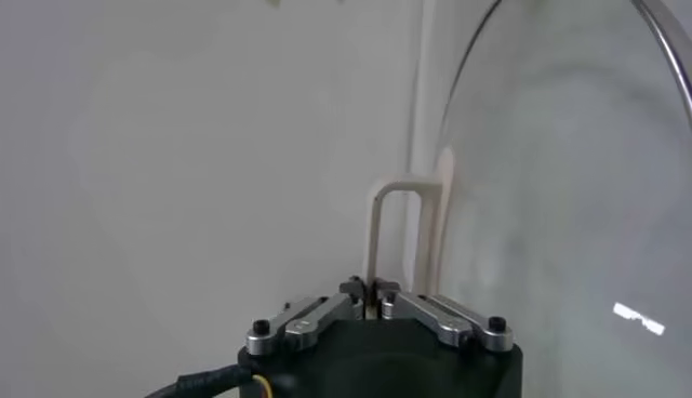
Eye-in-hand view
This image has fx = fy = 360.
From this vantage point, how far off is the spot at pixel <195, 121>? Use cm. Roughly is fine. 60 centimeters
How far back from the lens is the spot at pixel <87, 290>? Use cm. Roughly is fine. 67 centimeters
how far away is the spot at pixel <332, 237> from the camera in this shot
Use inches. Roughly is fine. 25 inches
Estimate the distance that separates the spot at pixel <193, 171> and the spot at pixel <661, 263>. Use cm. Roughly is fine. 62 centimeters
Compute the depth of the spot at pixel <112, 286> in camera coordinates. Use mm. 669 millimeters
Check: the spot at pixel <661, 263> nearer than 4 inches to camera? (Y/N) N
